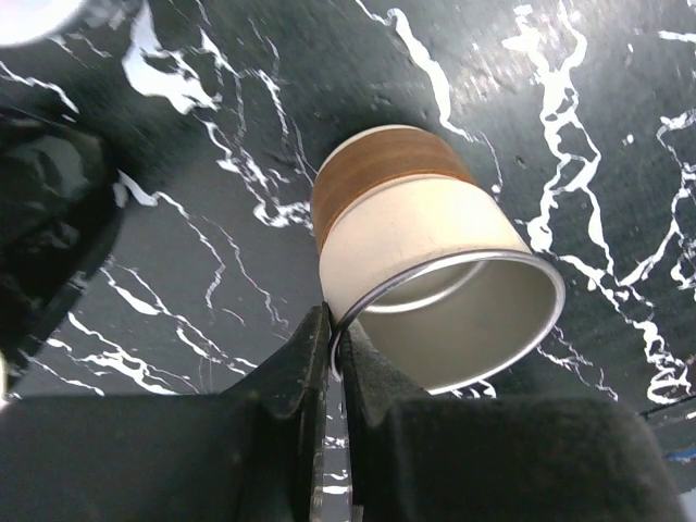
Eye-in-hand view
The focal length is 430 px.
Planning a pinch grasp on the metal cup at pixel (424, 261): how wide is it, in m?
Somewhere near 0.065 m.

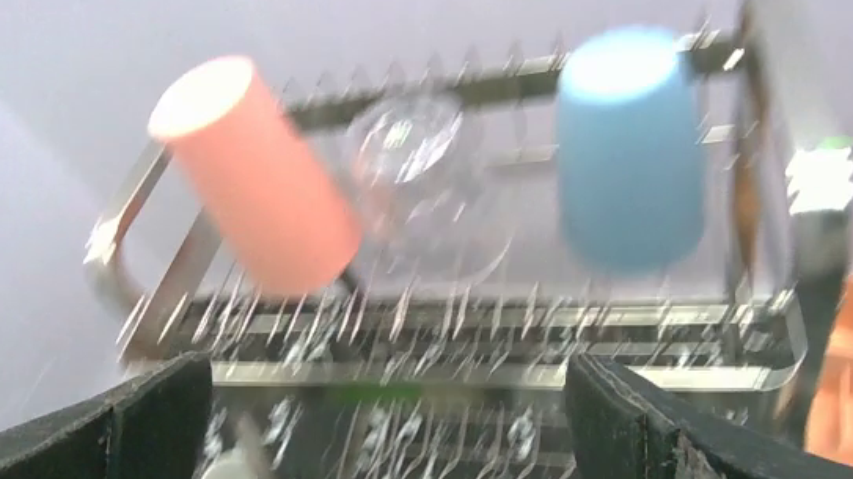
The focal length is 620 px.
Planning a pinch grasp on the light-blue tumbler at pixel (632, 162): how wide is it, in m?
Somewhere near 0.066 m.

